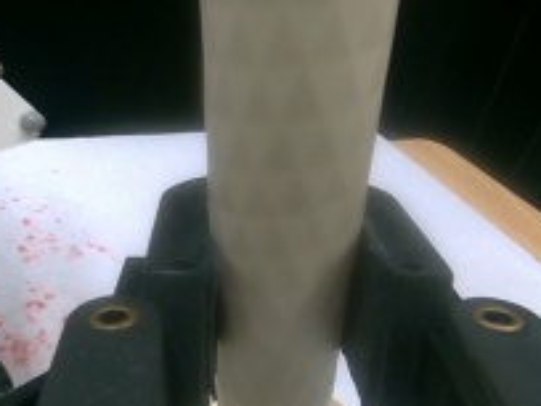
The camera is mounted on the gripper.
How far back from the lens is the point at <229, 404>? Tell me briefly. Approximately 0.11 meters.
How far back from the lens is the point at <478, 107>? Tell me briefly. Approximately 1.34 meters.
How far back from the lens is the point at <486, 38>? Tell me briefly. Approximately 1.27 meters.
